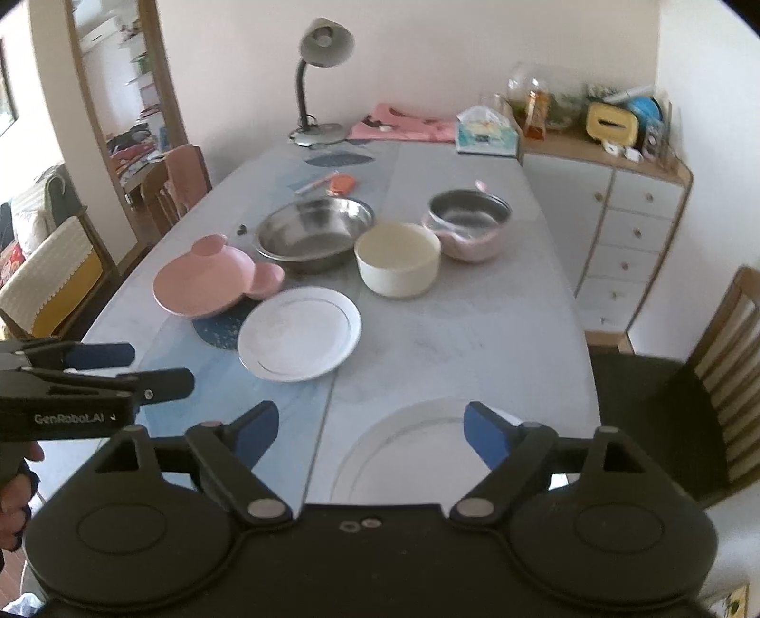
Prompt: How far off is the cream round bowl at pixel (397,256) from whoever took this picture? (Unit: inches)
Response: 19.3 inches

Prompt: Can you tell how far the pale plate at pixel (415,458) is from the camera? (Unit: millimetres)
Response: 294 millimetres

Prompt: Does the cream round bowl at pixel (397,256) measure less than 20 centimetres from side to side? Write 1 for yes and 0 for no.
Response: 1

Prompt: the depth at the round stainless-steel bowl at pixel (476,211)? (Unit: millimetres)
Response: 524 millimetres

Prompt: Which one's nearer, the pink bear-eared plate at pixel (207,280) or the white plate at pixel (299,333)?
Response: the white plate

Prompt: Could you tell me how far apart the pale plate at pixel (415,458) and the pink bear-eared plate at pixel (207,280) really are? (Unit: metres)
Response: 0.420 metres

